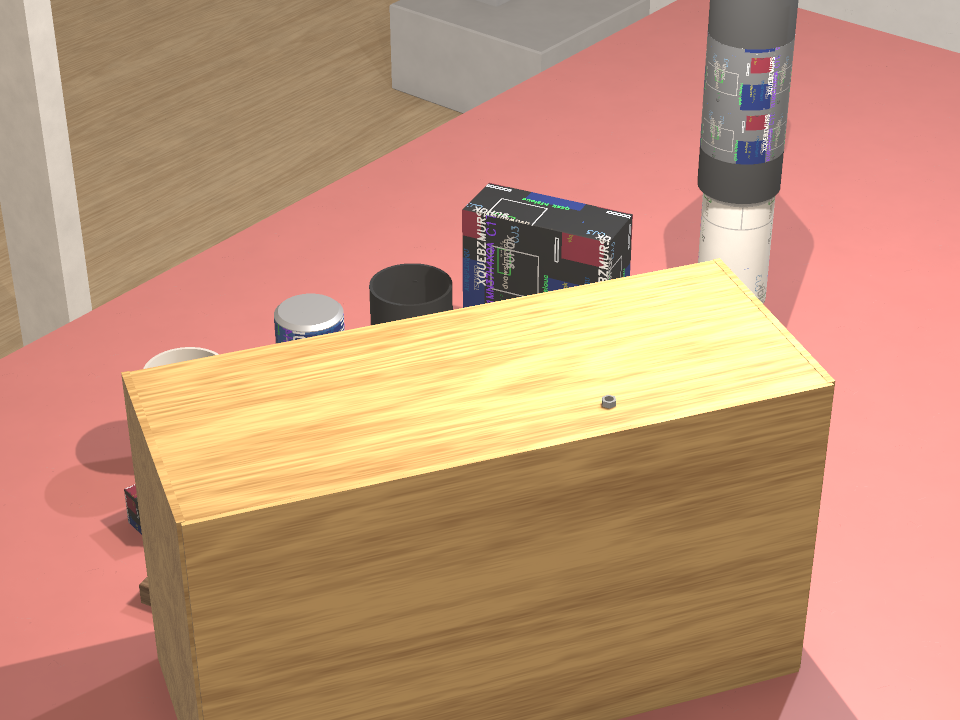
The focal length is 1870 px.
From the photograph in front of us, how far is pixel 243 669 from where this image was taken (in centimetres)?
131.5

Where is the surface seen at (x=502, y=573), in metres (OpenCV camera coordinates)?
(0.016, 0.155, 1.353)

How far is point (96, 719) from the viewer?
1479 mm

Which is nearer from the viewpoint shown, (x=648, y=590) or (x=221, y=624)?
(x=221, y=624)

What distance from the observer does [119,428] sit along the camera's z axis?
181.4cm

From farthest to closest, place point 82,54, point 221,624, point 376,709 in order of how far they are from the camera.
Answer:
point 82,54 > point 376,709 > point 221,624

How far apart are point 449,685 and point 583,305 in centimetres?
31.2

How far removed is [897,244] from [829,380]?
2.574 feet

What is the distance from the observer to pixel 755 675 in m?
1.507

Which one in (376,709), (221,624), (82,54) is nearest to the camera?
(221,624)

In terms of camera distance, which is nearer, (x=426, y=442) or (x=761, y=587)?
(x=426, y=442)

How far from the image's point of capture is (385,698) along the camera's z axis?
4.518 ft

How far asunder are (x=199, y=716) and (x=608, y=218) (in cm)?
64.7

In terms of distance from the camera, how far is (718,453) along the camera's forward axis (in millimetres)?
1365

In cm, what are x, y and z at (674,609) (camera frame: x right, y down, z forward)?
(15.0, 19.2, 143.4)

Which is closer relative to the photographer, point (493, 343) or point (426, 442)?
point (426, 442)

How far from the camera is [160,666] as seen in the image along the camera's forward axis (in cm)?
153.0

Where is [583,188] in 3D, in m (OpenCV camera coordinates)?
(0.124, -0.205, 2.228)

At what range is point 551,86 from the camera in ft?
8.101

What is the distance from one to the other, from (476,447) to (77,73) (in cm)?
320.5

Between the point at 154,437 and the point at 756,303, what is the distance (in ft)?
1.578

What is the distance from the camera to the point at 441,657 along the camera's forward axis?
1.375 m

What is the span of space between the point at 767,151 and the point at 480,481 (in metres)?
0.516
